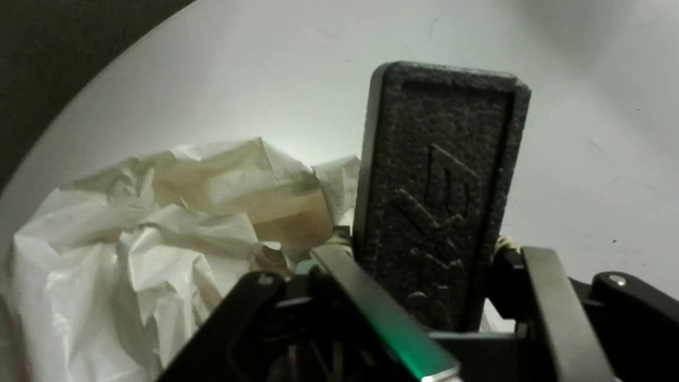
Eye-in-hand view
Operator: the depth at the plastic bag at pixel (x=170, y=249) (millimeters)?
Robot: Roughly 208 millimeters from the viewpoint.
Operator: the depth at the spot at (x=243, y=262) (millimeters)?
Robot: Roughly 229 millimeters from the viewpoint.
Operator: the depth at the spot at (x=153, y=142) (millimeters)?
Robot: Roughly 272 millimeters from the viewpoint.
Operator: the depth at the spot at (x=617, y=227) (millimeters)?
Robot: Roughly 255 millimeters from the viewpoint.
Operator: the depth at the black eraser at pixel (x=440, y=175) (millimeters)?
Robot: Roughly 125 millimeters from the viewpoint.
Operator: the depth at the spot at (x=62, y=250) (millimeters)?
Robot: Roughly 220 millimeters from the viewpoint.
